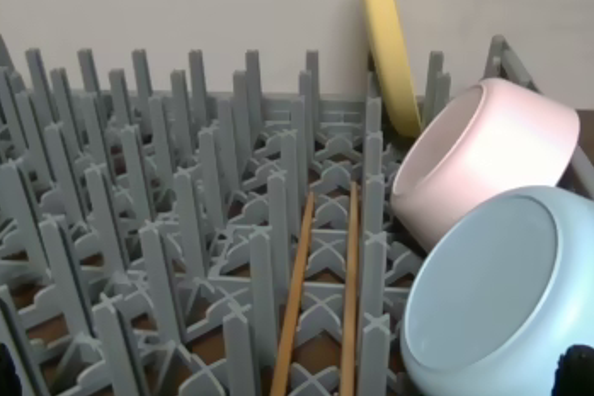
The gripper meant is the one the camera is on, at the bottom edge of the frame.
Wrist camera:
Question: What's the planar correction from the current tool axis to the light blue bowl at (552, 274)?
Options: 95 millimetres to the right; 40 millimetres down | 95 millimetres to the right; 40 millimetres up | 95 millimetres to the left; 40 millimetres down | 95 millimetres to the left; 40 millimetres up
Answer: 95 millimetres to the right; 40 millimetres down

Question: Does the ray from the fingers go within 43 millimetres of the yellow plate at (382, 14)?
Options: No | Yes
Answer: No

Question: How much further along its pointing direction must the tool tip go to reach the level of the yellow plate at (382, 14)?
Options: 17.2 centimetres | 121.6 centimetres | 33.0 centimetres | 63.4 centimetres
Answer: 33.0 centimetres

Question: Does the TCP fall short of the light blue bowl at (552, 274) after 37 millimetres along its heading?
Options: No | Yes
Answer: Yes

